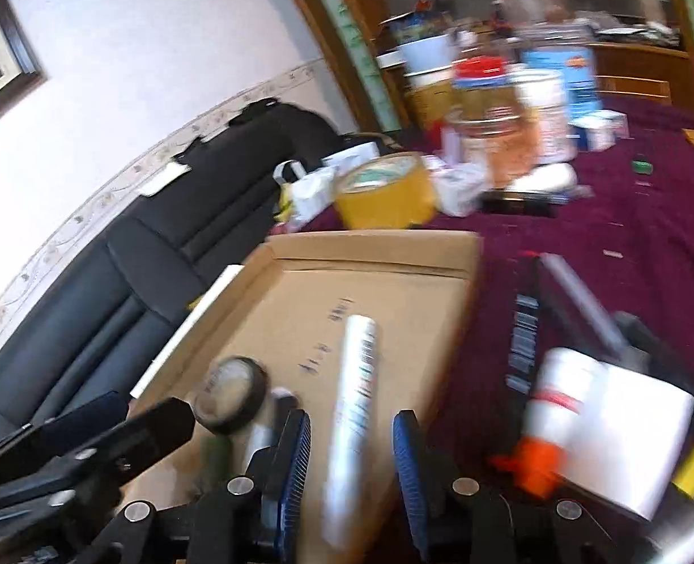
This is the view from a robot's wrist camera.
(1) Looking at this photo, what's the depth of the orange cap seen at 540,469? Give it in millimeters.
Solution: 116mm.
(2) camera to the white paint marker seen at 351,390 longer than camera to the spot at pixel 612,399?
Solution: Yes.
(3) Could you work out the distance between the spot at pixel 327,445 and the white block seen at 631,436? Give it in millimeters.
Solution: 154mm.
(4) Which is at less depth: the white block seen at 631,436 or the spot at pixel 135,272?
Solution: The white block seen at 631,436.
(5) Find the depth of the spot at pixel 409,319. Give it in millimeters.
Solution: 227mm.
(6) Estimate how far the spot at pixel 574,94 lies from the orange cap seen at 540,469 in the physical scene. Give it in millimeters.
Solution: 438mm.
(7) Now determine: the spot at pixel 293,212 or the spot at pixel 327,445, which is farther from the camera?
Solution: The spot at pixel 293,212.
